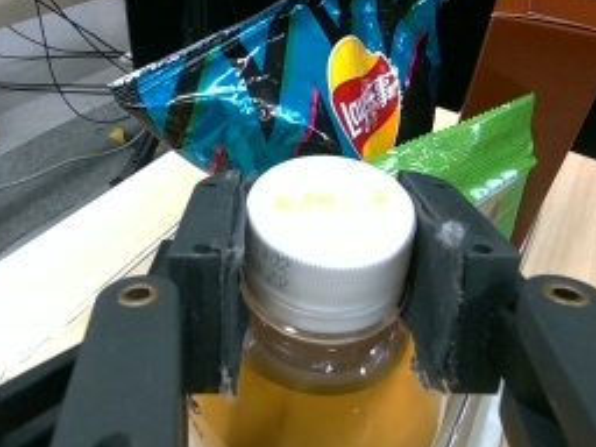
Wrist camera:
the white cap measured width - 2.7 cm
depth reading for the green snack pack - 20.1 cm
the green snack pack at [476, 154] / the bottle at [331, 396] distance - 14.1 cm
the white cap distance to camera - 8.8 cm
